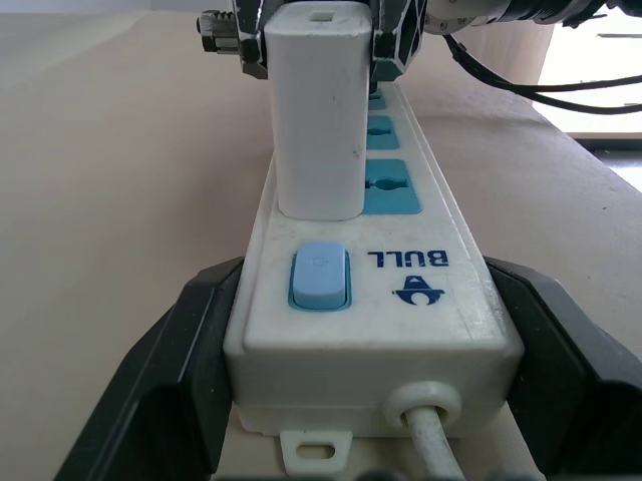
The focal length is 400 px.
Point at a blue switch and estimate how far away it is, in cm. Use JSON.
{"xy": [319, 276], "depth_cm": 8.3}
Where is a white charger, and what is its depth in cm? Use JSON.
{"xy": [319, 111], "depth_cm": 8.6}
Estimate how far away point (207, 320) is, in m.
0.070
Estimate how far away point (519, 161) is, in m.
0.209
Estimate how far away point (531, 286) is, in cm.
7.5
